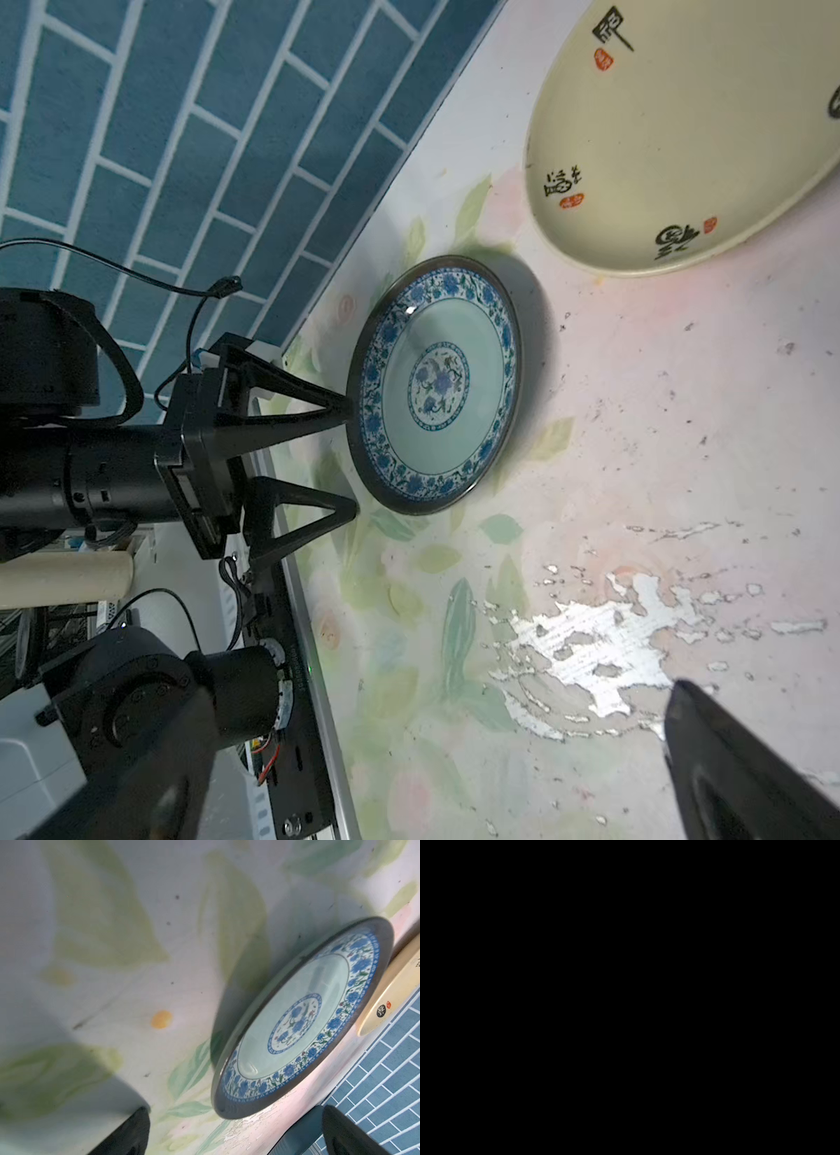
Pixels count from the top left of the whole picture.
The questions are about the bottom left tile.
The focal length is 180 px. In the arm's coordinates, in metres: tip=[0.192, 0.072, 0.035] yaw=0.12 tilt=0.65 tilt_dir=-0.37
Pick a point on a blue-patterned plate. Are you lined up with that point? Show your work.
Blue-patterned plate: at (297, 1017)
Where the gripper would land if lowered straight down: (212, 1068)
Error right in the image: about 0.070 m
Error up in the image: about 0.007 m
Image right, in the arm's axes = (cos(yaw), sin(yaw)) = (cos(0.12), sin(0.12)) = (0.993, 0.120)
Image up, in the arm's axes = (-sin(yaw), cos(yaw)) = (-0.120, 0.993)
Move = error right * image right + error up * image up = 0.070 * (0.993, 0.120) + 0.007 * (-0.120, 0.993) = (0.069, 0.015) m
Target = tip + move = (0.192, 0.072) + (0.069, 0.015) = (0.261, 0.087) m
Length of the move = sqrt(0.069^2 + 0.015^2) = 0.071 m
Lined up (within 0.02 m)? 0.071 >= 0.02, so no
